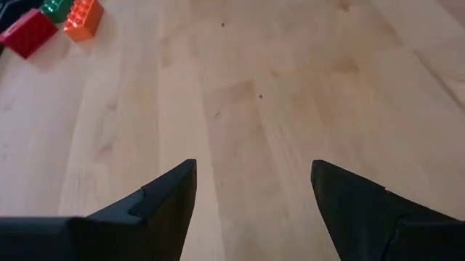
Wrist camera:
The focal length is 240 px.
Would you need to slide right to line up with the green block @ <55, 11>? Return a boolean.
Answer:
False
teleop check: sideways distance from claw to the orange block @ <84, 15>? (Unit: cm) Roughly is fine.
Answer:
Left by 21 centimeters
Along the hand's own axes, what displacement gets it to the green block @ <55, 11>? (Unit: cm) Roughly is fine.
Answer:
Left by 27 centimeters / up by 11 centimeters / forward by 28 centimeters
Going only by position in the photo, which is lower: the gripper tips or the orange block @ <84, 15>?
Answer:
The gripper tips
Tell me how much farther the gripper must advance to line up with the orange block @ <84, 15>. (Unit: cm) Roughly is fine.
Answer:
25 centimeters
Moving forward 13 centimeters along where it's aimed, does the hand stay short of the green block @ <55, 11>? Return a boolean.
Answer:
True
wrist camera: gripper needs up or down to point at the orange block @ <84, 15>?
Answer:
Up
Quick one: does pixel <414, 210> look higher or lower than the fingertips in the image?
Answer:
Lower
